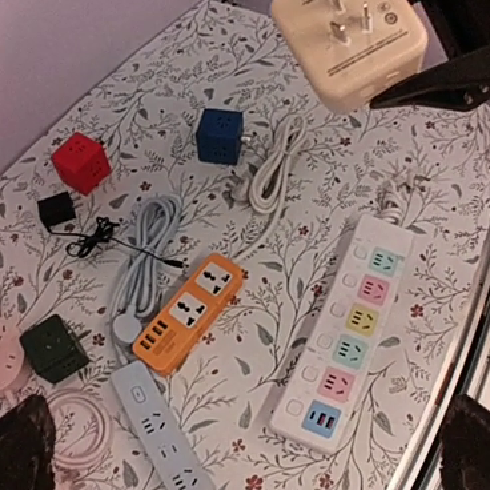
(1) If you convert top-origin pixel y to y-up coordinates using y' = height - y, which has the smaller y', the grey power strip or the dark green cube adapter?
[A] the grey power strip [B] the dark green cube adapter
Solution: A
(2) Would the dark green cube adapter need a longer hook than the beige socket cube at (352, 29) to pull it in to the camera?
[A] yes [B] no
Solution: A
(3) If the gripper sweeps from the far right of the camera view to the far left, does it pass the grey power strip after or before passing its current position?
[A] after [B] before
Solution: A
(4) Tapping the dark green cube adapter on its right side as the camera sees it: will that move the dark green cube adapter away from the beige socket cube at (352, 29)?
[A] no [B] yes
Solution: B
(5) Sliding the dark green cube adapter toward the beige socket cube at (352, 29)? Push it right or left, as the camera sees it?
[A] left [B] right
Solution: B
